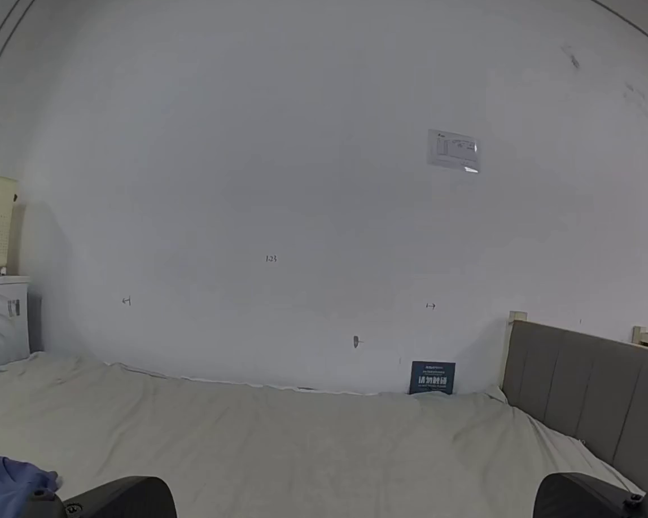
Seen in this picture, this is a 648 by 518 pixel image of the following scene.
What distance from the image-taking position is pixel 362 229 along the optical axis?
3.906ft

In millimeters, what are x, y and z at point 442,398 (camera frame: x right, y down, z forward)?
(417, 483, 995)

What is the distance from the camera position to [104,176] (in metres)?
1.273

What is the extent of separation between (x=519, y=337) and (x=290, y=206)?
969 millimetres

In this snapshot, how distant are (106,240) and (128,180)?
276 millimetres

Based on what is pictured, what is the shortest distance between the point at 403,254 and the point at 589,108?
1355 millimetres

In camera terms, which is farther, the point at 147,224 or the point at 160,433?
the point at 147,224

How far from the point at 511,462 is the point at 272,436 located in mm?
557

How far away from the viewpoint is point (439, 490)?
1.468 ft

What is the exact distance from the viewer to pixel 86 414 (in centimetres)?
62.3

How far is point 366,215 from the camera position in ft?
3.918

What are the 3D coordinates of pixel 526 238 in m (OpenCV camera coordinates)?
(0.826, -0.118, 1.156)

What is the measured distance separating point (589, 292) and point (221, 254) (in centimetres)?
159.2

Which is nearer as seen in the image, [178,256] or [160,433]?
[160,433]

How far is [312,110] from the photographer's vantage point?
1.241m

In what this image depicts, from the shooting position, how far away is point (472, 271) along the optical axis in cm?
115.6

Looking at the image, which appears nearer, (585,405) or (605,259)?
(585,405)

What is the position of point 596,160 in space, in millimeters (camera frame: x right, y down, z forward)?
(1306, -571, 1168)

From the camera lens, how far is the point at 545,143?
118.9 centimetres

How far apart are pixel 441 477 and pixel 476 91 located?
4.818 feet

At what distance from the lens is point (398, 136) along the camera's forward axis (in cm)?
121.7
